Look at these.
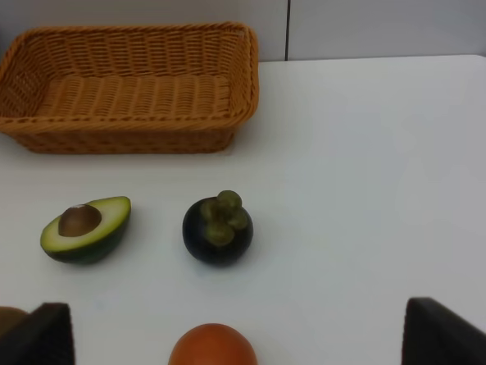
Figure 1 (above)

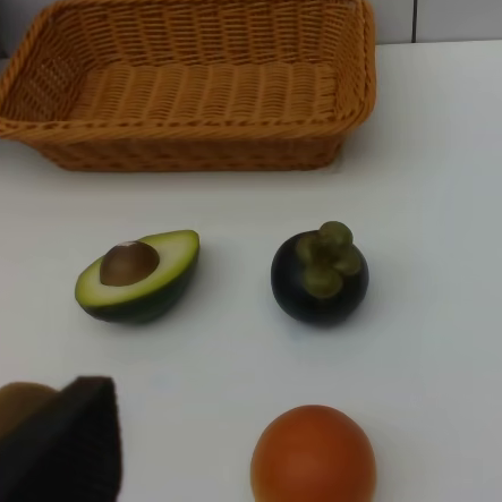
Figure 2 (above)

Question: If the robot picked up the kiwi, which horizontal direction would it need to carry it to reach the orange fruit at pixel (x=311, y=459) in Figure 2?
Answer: Right.

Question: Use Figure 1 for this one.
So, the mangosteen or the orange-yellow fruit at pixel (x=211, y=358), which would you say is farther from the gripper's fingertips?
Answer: The mangosteen.

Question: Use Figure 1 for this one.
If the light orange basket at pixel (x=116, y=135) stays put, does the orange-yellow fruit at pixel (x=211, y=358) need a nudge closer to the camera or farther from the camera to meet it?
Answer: Farther.

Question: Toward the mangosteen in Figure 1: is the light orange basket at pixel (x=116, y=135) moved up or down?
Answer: Down.

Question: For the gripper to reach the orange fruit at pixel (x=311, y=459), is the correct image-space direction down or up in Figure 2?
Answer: Down.

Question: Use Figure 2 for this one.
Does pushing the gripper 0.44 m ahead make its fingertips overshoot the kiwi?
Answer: Yes.

